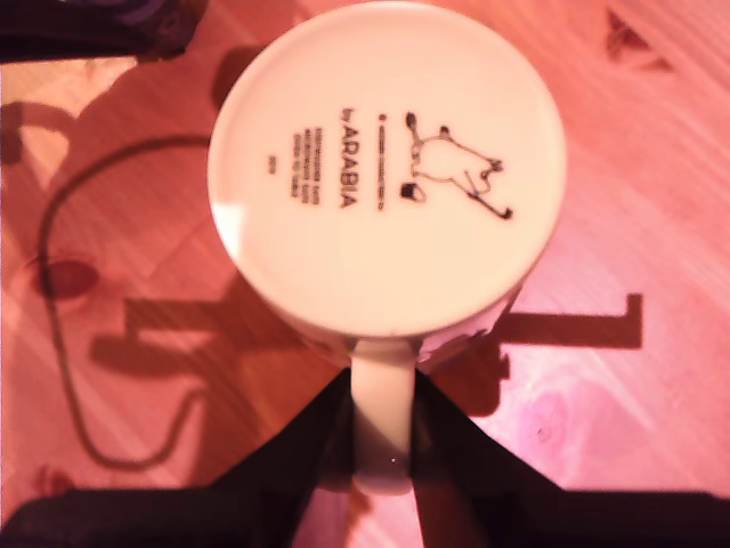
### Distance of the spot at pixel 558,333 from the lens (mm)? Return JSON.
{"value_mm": 182}

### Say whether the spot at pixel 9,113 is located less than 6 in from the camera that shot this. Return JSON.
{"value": false}

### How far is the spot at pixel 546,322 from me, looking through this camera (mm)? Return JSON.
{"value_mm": 183}

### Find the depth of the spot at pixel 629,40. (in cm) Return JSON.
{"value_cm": 18.0}

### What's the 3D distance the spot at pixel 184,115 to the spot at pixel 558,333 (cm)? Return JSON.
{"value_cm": 16.0}

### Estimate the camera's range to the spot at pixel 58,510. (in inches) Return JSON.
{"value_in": 2.2}

